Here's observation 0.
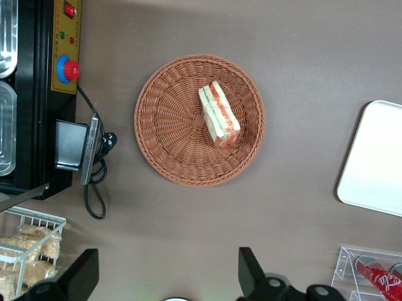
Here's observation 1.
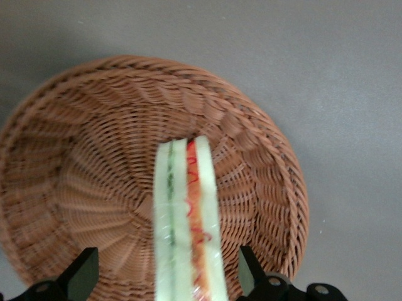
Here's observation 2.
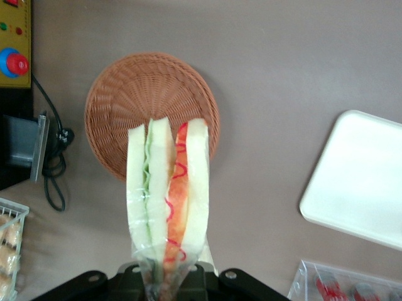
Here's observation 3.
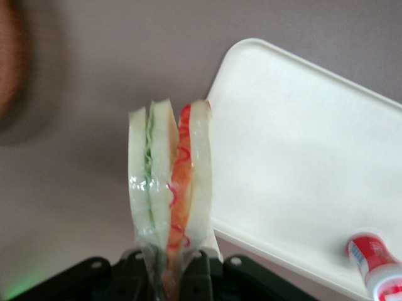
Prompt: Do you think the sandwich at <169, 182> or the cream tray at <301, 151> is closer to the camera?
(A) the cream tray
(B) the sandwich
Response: (B)

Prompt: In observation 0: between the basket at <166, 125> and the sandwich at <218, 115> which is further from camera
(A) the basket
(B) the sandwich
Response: (A)

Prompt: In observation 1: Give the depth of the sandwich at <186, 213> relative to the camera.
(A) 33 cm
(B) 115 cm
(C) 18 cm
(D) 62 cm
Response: (C)

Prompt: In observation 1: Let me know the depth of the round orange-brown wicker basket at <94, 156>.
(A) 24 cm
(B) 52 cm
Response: (A)

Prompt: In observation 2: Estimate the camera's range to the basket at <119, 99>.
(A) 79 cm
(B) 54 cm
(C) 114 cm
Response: (B)

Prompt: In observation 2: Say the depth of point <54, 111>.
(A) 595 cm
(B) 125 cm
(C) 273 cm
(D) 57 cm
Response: (D)

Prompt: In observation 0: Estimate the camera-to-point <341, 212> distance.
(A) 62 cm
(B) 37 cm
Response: (A)

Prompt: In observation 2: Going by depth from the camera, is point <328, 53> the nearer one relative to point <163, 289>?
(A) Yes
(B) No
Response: (B)

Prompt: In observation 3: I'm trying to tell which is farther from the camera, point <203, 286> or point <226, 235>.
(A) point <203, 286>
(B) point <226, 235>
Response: (B)

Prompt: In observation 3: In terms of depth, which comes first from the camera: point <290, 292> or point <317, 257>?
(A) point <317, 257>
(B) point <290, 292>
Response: (B)

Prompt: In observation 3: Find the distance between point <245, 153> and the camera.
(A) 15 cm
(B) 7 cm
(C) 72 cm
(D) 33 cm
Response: (D)

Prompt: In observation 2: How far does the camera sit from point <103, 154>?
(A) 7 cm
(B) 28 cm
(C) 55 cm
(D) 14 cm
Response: (C)

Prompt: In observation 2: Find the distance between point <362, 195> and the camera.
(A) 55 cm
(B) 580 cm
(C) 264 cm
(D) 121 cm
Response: (A)

